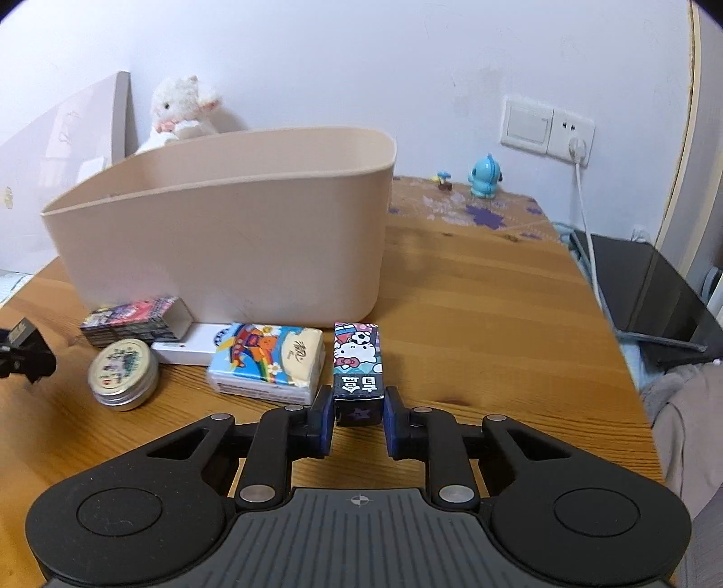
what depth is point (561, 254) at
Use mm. 353 mm
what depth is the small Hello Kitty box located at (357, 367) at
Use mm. 138 mm
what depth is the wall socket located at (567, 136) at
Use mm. 432 mm
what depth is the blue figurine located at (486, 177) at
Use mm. 464 mm
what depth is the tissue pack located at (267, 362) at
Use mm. 191 mm
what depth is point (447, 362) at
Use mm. 222 mm
